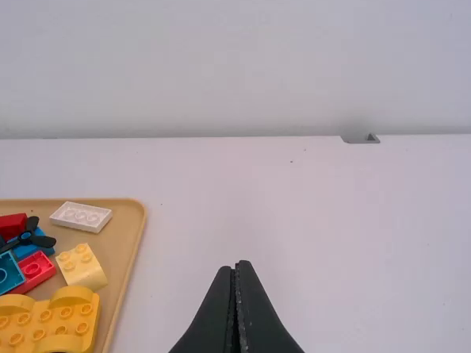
**Is the tan tray located at [114, 245] left or right of the robot hand?**
Left.

**Looking at the gripper, is the small yellow block located at [79, 265] off to its left or its right?**
Left.

